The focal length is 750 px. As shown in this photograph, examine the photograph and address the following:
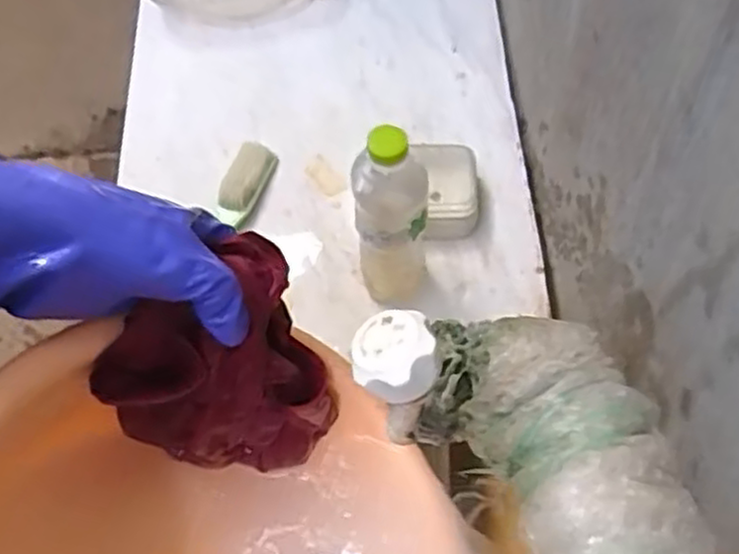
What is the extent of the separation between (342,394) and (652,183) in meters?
0.264

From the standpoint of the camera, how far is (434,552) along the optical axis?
516 millimetres

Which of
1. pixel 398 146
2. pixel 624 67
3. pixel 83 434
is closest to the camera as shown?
pixel 624 67

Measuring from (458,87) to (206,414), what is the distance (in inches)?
22.49

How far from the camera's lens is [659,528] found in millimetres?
298

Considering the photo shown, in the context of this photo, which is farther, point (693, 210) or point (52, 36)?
point (52, 36)

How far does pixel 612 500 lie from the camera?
0.303 meters

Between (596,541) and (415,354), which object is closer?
(596,541)

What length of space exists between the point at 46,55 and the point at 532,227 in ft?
3.809

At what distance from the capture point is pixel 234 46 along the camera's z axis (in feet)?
3.058

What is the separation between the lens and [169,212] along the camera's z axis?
0.406 metres

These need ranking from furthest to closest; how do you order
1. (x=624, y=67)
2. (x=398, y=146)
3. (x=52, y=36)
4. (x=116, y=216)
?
(x=52, y=36)
(x=398, y=146)
(x=624, y=67)
(x=116, y=216)

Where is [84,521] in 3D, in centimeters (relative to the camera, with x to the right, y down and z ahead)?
(-18.0, 15.5, 48.7)

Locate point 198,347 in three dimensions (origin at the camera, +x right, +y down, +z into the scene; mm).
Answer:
(-96, 40, 432)

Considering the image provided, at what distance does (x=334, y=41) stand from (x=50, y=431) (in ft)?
2.044

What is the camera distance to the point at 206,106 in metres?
0.886

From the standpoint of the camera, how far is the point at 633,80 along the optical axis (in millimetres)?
413

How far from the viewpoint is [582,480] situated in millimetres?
311

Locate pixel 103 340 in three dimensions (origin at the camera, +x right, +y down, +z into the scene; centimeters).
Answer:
(-14.7, 3.5, 42.6)

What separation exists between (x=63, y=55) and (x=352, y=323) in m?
1.105

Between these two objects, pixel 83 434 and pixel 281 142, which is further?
pixel 281 142

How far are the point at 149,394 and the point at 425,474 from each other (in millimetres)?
212

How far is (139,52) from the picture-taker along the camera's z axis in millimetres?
903
